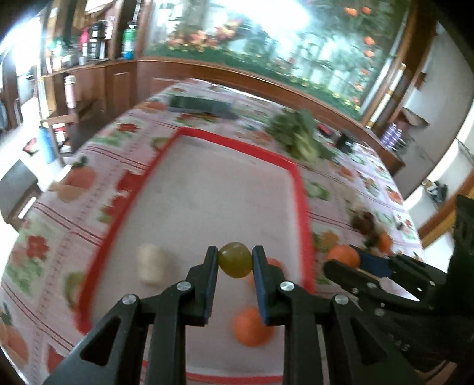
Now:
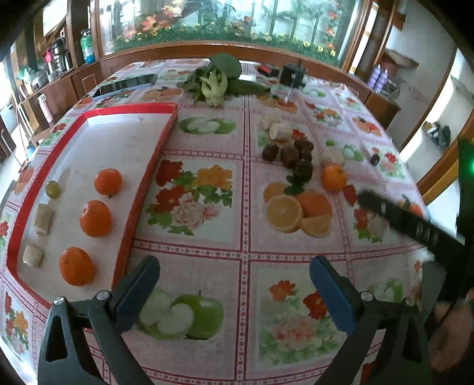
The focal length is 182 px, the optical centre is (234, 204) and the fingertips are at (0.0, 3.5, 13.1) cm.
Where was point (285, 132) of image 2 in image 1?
[360, 206]
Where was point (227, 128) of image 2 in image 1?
[326, 195]
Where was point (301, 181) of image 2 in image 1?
[371, 245]
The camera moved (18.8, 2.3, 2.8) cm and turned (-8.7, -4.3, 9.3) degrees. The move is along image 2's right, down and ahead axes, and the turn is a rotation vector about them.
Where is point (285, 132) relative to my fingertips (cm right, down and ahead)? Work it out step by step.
Match in image 1: (360, 206)
Lens distortion: too large to triangulate
Estimated depth ≈ 23.6 cm
Right of the camera ≈ 7.1 cm
Down from the camera ≈ -10.0 cm
From the fingertips = (right, down, depth) − fingertips = (7.1, -10.0, 23.6) − (0.0, 3.5, 13.1) = (7.1, -13.5, 10.5) cm
Between the fingers? no
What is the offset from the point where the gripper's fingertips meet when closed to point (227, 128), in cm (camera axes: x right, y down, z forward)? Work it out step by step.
Match in image 1: (326, 195)
Lens distortion: too large to triangulate
Estimated depth ≈ 25.3 cm
Right of the camera ≈ -1.1 cm
Down from the camera ≈ -11.2 cm
From the fingertips = (right, down, depth) − fingertips = (-1.1, -11.2, 25.3) − (0.0, 3.5, 13.1) = (-1.1, -14.7, 12.2) cm
Between the fingers? no
